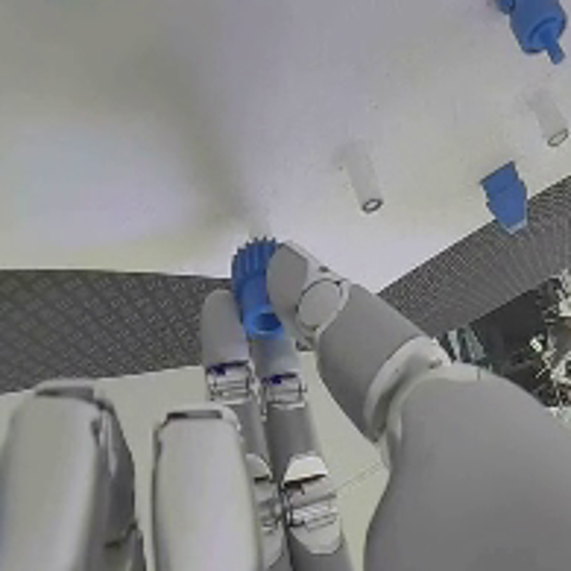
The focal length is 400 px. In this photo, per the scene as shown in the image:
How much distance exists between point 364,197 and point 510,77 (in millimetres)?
65

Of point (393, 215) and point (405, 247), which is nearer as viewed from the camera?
point (393, 215)

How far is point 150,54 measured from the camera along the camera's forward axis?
8.5 cm

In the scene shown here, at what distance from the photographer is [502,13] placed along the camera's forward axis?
0.099 metres

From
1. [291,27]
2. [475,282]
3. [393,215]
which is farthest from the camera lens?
[475,282]

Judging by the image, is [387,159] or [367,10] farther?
[387,159]

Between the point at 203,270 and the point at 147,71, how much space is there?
0.095 metres

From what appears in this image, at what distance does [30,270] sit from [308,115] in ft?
0.334

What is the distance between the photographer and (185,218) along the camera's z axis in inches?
5.59

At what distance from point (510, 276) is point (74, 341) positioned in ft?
1.458

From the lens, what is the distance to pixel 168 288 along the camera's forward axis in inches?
7.30

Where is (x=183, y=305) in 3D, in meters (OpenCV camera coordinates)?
(-0.053, 0.007, 0.207)

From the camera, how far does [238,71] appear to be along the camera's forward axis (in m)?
0.099

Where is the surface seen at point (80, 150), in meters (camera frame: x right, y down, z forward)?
(-0.053, -0.030, 0.098)

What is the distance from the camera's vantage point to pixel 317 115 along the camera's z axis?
0.399ft

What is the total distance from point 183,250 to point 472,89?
11.7 centimetres

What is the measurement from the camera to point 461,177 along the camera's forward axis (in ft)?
0.599

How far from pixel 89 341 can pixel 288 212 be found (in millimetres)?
113

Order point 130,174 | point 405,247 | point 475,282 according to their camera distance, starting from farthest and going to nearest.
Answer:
point 475,282 → point 405,247 → point 130,174

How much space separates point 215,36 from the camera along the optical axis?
8.8cm

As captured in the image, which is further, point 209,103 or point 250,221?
point 250,221

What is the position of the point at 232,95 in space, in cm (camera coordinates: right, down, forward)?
(-1.5, -4.0, 10.4)

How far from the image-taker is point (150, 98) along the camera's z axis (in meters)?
0.095
